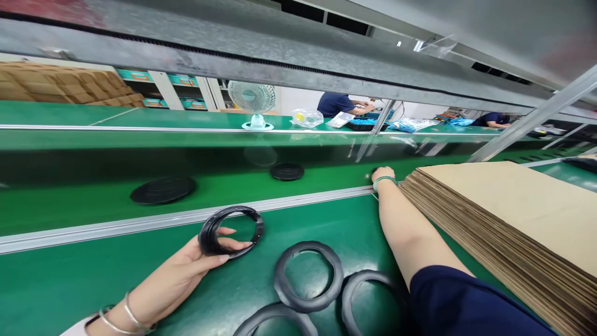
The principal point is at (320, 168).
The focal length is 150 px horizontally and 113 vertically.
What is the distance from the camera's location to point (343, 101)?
1.30 meters

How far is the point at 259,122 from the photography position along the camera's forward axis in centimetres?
85.4

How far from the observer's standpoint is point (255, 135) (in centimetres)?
95.1

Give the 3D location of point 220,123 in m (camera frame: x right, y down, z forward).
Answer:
(-1.331, -0.794, 1.942)

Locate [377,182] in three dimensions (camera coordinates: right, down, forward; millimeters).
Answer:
(194, 66, 486)

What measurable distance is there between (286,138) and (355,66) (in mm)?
824

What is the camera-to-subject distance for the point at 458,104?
33.8 cm

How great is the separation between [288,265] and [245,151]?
3.051ft

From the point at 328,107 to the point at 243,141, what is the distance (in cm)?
86.0

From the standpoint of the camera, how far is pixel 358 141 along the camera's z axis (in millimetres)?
1914

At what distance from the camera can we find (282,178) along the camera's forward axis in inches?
19.22

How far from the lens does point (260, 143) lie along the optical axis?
99.5 centimetres

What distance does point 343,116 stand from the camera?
1119mm

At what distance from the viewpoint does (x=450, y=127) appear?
2.22 meters

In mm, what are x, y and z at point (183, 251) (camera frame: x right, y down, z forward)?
(-211, 171, 225)
